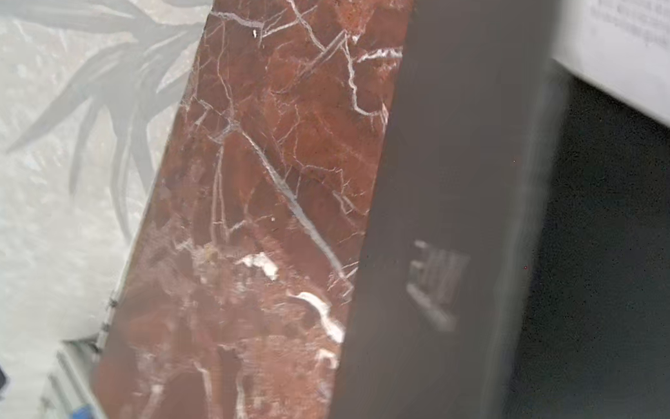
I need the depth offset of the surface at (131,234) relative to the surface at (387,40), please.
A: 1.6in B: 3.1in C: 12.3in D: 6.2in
C
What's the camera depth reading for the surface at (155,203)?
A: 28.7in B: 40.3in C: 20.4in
C
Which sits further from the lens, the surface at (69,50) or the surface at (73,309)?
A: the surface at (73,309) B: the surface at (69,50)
A
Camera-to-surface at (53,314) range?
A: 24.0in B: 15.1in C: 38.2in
A
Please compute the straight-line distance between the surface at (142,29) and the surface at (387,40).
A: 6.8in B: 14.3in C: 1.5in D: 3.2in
B
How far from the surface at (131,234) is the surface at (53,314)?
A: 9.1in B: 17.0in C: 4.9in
C
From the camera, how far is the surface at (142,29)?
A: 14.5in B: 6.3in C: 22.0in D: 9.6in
C
